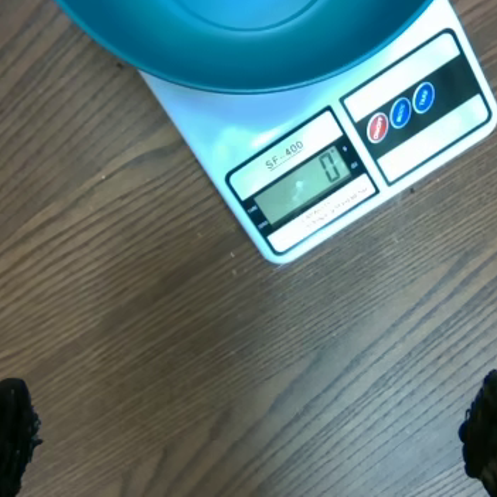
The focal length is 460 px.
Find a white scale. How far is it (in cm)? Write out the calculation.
Pixel: (312, 150)
Edge pixels: (208, 173), (456, 17)
Apparent span = √((456 - 208)² + (173 - 17)²) = 293 px
Actual span ≈ 15.2 cm
Depth = focal length × actual span / apparent span = 460 × 15.2 / 293 = 23.9 cm
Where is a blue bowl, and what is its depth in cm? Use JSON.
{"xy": [221, 38], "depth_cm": 23.3}
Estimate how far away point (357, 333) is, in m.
0.288
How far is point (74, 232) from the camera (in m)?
0.274
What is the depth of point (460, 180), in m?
0.272
